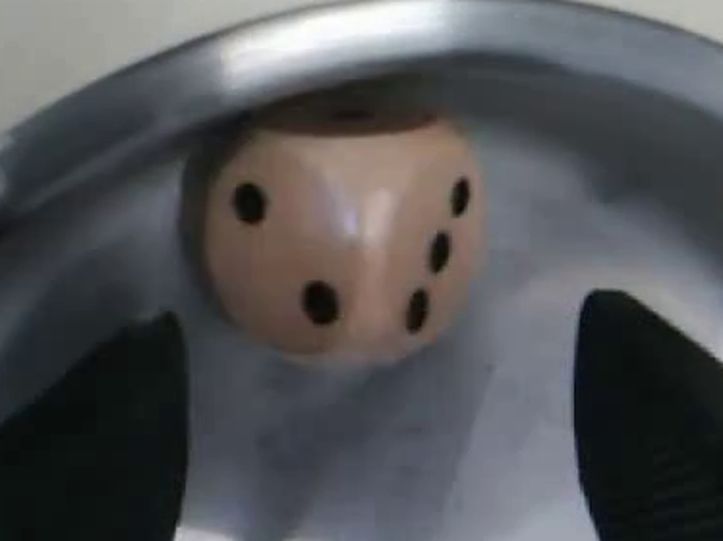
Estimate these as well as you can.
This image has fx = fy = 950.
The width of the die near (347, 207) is 4 cm.
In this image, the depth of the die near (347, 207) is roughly 12 cm.
